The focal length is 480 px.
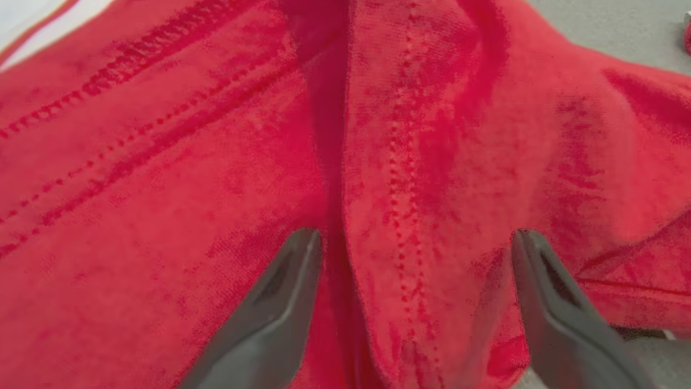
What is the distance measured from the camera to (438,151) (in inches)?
4.46

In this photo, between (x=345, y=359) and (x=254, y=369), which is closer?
(x=254, y=369)

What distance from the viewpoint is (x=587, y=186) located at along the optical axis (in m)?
0.12

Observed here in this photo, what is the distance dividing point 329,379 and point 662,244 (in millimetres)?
101

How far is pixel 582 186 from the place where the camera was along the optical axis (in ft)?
0.38

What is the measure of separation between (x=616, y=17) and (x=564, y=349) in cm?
32.6

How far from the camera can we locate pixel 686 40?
31.6 cm

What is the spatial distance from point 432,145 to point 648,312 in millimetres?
84

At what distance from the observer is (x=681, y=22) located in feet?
1.21

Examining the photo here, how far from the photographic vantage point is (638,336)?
14.8cm

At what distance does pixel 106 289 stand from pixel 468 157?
0.271ft

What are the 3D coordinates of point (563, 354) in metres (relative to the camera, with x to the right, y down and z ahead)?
(0.036, 0.026, 0.074)

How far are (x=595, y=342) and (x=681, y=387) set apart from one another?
0.11 metres

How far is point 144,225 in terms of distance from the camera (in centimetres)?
10.6

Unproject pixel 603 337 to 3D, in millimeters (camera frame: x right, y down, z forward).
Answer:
(41, 23, 71)

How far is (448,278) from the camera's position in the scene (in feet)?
0.36

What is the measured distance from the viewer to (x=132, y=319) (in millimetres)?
98

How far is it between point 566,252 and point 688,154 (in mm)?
51

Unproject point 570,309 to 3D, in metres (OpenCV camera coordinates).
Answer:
(0.038, 0.020, 0.077)
